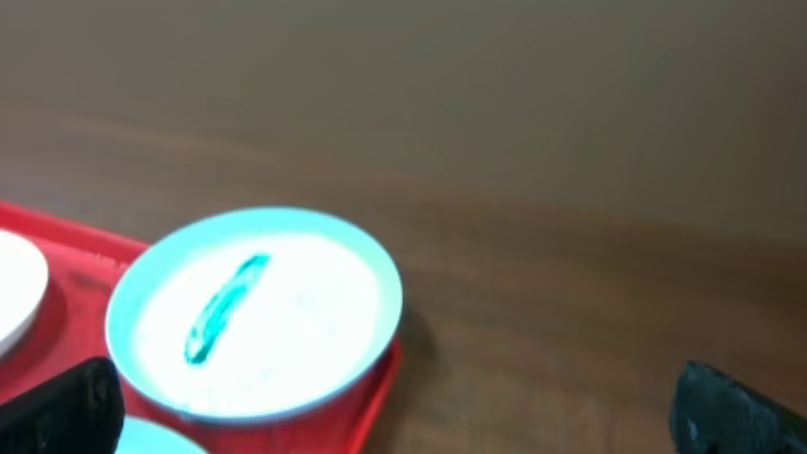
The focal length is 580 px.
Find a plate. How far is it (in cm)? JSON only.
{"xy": [255, 304], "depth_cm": 38.7}
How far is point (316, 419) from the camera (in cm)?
31.6
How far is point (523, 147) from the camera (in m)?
0.607
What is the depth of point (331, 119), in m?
0.640
